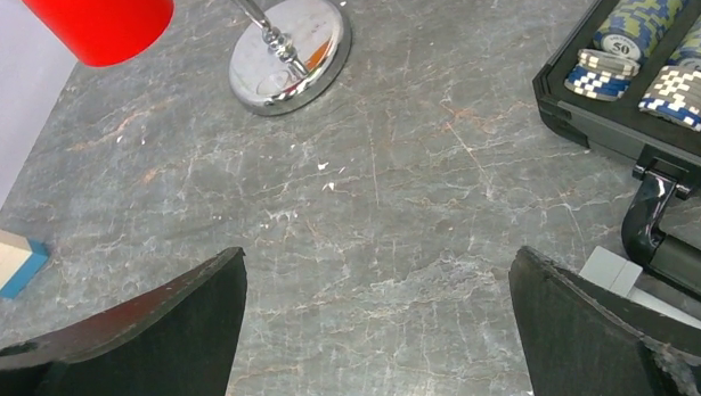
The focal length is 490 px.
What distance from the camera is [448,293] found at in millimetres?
357

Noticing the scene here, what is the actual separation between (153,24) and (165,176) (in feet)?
0.811

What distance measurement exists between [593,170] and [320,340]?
24.3 centimetres

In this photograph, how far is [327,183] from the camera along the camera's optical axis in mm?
450

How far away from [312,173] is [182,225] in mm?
154

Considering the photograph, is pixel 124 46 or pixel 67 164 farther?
pixel 67 164

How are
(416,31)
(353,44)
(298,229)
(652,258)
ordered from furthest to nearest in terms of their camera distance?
1. (353,44)
2. (416,31)
3. (298,229)
4. (652,258)

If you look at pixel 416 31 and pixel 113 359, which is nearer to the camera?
pixel 113 359

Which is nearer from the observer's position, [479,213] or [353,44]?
[479,213]

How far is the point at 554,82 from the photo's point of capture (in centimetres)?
33.2

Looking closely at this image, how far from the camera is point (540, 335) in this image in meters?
0.117

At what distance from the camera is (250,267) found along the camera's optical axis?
0.452m

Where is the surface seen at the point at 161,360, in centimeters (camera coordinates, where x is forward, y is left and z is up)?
(9.3, 3.5, -3.0)

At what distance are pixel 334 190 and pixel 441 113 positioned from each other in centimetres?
11.7

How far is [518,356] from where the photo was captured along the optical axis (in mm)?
318

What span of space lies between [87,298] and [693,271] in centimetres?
54.9

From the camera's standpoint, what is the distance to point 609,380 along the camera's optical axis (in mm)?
81

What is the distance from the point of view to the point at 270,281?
0.435m

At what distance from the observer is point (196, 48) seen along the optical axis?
2.095 feet

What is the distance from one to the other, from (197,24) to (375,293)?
1.525ft

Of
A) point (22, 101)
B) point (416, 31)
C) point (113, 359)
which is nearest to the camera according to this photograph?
point (113, 359)

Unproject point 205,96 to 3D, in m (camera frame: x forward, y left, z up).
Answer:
(0.588, 0.168, 0.119)

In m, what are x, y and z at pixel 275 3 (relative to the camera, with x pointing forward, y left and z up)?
(0.601, 0.090, 0.235)
